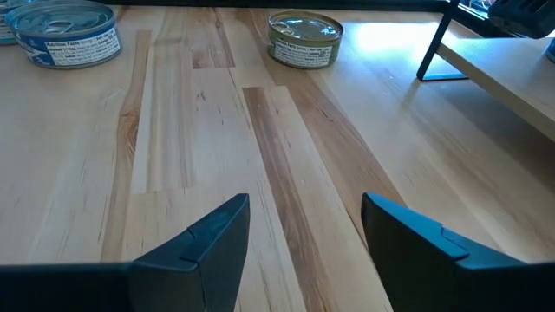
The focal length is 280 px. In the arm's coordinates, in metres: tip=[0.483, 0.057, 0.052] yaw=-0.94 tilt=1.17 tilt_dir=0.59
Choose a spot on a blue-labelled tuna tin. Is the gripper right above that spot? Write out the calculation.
Blue-labelled tuna tin: at (64, 30)
Where the gripper would land: (293, 271)
Error right in the picture: about -0.202 m
Error up in the picture: about 0.187 m
Picture right, in the arm's axes = (cos(yaw), sin(yaw)) = (cos(-0.94), sin(-0.94)) = (0.590, -0.808)
Picture up, in the arm's axes = (-sin(yaw), cos(yaw)) = (0.808, 0.590)
Move = error right * picture right + error up * picture up = -0.202 * (0.590, -0.808) + 0.187 * (0.808, 0.590) = (0.032, 0.274) m
Target = tip + move = (0.483, 0.057) + (0.032, 0.274) = (0.515, 0.331) m
Length of the move = sqrt(0.032^2 + 0.274^2) = 0.276 m
Lined up (within 0.02 m)? 0.276 >= 0.02, so no
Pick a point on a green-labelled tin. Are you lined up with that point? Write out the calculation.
Green-labelled tin: at (305, 34)
Where the gripper would land: (293, 271)
Error right in the picture: about 0.015 m
Error up in the picture: about 0.242 m
Picture right, in the arm's axes = (cos(yaw), sin(yaw)) = (cos(-0.94), sin(-0.94)) = (0.590, -0.808)
Picture up, in the arm's axes = (-sin(yaw), cos(yaw)) = (0.808, 0.590)
Move = error right * picture right + error up * picture up = 0.015 * (0.590, -0.808) + 0.242 * (0.808, 0.590) = (0.204, 0.131) m
Target = tip + move = (0.483, 0.057) + (0.204, 0.131) = (0.687, 0.188) m
Length of the move = sqrt(0.204^2 + 0.131^2) = 0.242 m
Lined up (within 0.02 m)? 0.242 >= 0.02, so no
